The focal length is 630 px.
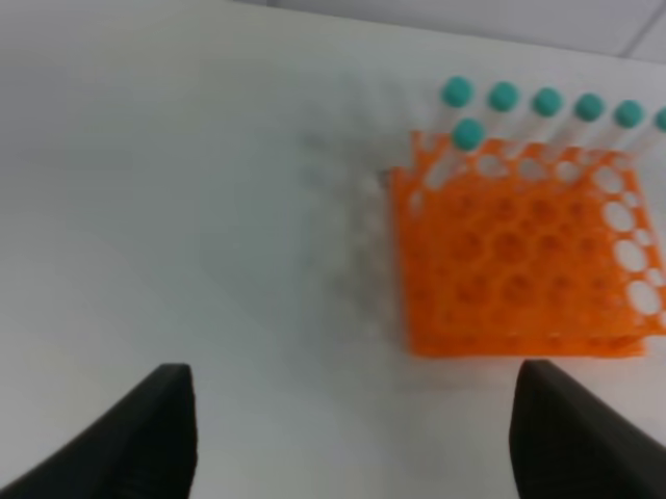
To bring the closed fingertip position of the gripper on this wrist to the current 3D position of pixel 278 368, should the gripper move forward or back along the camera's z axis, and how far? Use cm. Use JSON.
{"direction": "forward", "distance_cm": 31.2}

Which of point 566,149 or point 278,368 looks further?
point 566,149

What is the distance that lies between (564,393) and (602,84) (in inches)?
26.33

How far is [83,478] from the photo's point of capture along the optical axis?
0.270 feet

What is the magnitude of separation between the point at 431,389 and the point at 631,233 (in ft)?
0.724

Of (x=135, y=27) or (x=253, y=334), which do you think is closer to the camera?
(x=253, y=334)

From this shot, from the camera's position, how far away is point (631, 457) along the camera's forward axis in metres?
0.086

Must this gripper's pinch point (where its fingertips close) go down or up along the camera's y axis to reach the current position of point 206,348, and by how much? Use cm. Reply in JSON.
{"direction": "down", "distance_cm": 3.4}

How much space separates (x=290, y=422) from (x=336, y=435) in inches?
1.28

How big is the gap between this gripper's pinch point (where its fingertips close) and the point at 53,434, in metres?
0.312

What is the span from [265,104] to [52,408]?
299 millimetres

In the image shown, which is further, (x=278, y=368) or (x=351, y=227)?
(x=351, y=227)

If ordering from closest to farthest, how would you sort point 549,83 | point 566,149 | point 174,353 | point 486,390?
point 174,353, point 486,390, point 566,149, point 549,83

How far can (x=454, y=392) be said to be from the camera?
0.467 metres

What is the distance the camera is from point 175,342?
42.3 cm

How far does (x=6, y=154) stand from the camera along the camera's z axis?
0.455 meters

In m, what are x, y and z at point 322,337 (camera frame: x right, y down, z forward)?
(-0.012, 0.061, 0.456)

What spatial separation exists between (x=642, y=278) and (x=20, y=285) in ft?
1.510

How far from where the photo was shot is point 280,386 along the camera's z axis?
43.1cm

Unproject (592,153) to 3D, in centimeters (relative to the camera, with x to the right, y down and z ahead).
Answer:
(21.0, -8.3, 52.7)

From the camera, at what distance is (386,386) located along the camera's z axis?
454 millimetres

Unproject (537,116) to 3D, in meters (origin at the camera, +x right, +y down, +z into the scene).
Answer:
(0.151, -0.104, 0.482)

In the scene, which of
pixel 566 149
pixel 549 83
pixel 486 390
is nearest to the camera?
pixel 486 390

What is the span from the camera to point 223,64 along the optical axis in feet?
1.832

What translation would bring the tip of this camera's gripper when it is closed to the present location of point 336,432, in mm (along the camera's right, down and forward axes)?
(-5, 91, 303)

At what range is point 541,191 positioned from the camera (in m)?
0.531

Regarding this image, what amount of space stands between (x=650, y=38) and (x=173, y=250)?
0.580 meters
